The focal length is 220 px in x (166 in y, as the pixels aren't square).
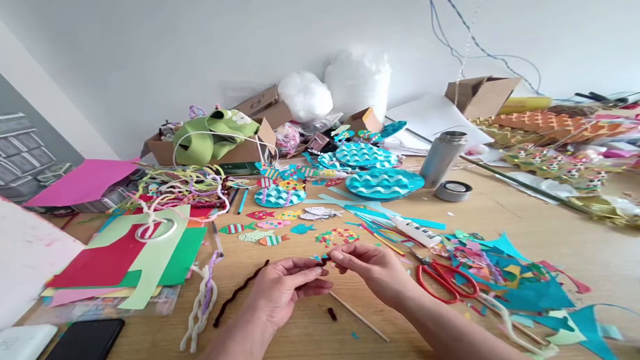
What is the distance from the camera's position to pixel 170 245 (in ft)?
1.298

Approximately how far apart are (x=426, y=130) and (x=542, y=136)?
325 mm

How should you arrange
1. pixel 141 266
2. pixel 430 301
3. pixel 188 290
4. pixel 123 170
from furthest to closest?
1. pixel 123 170
2. pixel 141 266
3. pixel 188 290
4. pixel 430 301

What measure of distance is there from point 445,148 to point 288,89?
67.8 cm

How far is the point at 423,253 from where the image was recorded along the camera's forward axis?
0.417 metres

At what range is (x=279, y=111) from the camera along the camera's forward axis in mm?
877

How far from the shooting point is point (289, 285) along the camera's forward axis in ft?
0.826

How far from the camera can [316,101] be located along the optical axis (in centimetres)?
95.9

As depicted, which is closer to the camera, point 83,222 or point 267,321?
point 267,321

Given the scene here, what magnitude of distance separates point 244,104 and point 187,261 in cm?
94.9

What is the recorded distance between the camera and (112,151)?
1168 mm

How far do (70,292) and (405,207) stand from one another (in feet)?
2.322

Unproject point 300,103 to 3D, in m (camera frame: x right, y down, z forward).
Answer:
(-0.084, -0.386, 0.890)

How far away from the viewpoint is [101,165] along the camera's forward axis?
0.589 m

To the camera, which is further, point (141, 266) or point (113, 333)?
point (141, 266)

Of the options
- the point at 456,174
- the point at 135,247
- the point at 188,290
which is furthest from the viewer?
the point at 456,174

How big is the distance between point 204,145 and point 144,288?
0.382 metres

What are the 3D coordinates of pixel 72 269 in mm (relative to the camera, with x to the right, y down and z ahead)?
(-481, 229, 331)

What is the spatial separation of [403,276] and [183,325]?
0.324m

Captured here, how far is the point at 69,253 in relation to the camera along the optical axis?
34.6cm

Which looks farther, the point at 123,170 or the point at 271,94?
the point at 271,94

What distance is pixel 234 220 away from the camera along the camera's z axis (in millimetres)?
488

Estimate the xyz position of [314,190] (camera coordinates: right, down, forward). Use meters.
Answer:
(-0.019, 0.042, 0.613)
